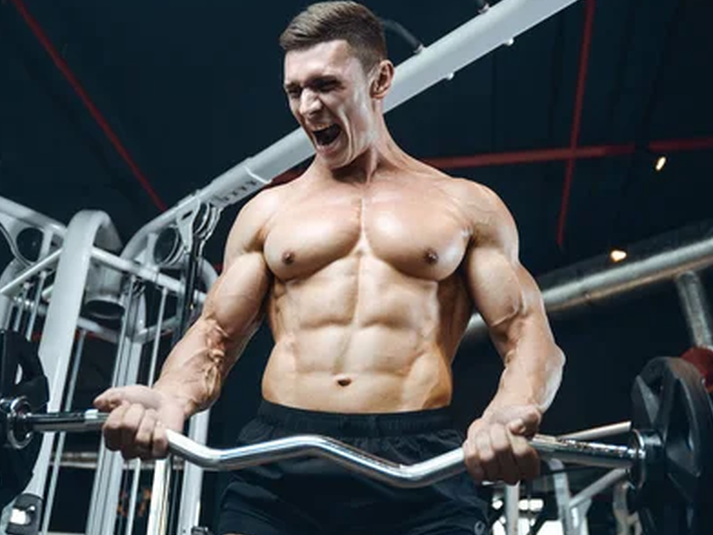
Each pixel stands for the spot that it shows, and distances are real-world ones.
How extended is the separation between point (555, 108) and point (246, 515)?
3.80 meters

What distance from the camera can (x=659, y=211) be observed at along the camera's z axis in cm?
568

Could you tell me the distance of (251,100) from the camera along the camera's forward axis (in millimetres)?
4462

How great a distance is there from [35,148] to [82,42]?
1.24 meters

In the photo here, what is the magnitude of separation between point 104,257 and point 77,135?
1778 mm

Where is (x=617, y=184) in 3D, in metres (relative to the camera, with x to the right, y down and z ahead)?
(1.94, -0.62, 5.34)

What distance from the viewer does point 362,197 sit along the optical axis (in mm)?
1704

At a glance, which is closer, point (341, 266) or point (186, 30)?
point (341, 266)

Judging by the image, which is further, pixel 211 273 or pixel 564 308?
pixel 564 308

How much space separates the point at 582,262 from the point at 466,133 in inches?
60.4

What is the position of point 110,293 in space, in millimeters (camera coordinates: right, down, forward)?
(-1316, 141, 3628)

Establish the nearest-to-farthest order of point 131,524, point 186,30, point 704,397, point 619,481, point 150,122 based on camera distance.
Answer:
1. point 704,397
2. point 131,524
3. point 186,30
4. point 150,122
5. point 619,481

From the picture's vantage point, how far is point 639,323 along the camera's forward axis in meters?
6.21

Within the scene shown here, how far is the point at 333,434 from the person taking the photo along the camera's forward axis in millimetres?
1366

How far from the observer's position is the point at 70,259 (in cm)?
329

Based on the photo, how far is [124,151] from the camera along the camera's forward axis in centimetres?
502

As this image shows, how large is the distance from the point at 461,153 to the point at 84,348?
5191 mm

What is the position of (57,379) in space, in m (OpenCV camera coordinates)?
(-1.32, 0.49, 2.98)

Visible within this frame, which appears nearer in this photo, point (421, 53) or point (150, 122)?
point (421, 53)

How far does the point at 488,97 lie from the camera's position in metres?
4.41

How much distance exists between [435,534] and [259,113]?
370 centimetres

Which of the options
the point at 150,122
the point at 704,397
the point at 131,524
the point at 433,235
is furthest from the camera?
the point at 150,122

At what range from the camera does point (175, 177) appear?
535 cm
